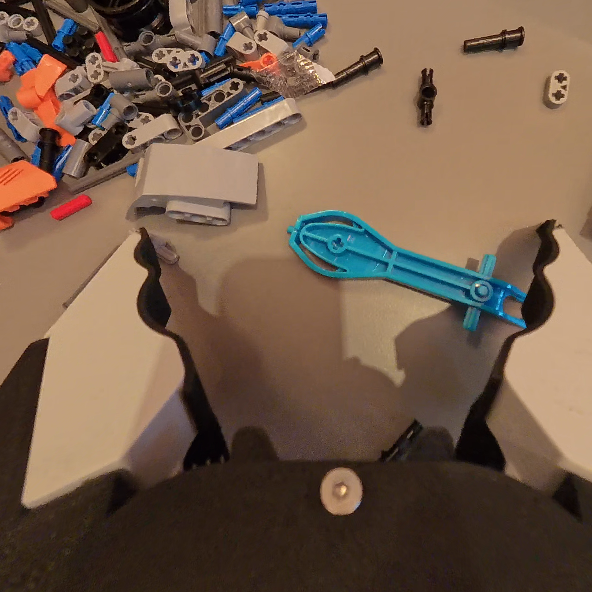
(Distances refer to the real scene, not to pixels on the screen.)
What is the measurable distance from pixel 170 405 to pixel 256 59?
0.483 ft

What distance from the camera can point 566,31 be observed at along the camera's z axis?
12.4 cm

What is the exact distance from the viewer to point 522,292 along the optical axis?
4.83 inches

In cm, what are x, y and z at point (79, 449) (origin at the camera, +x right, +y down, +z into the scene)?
(-3.4, 2.4, 6.7)

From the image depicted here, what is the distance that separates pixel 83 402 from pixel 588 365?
97 mm

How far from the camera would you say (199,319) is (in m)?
0.15

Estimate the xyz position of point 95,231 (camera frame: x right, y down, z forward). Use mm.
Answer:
(-83, -29, 163)

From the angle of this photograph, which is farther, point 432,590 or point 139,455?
point 139,455

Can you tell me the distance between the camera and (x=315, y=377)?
0.14 m

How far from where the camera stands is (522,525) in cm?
4.7

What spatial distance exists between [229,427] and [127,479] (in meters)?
0.08

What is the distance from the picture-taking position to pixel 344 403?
0.457 feet

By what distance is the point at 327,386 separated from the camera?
14.1 cm

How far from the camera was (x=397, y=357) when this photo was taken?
0.14 meters

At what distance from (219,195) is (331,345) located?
7.3 centimetres

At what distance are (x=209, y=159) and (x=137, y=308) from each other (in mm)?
75

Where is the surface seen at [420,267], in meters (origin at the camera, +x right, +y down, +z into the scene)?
(0.049, -0.011, 0.132)

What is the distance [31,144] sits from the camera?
0.17 meters

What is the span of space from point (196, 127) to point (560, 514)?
16.2 centimetres
